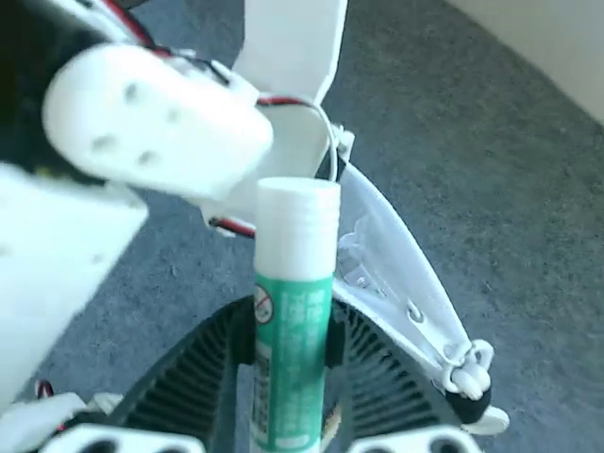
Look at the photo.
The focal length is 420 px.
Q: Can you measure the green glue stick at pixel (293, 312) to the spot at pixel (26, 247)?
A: 2.3in
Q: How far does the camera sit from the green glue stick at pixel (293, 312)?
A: 4.3in
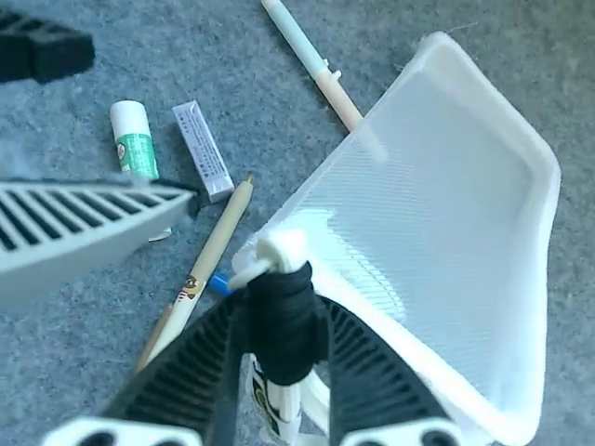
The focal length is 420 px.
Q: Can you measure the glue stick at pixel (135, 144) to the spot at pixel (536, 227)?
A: 9.8in
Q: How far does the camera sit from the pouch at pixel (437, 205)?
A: 9.9in
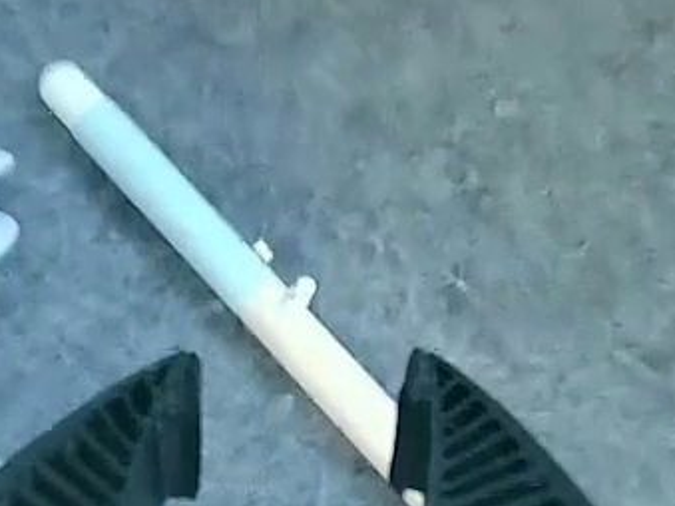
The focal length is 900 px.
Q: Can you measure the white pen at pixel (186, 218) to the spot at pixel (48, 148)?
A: 1.6in
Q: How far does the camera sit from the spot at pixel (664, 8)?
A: 8.7in
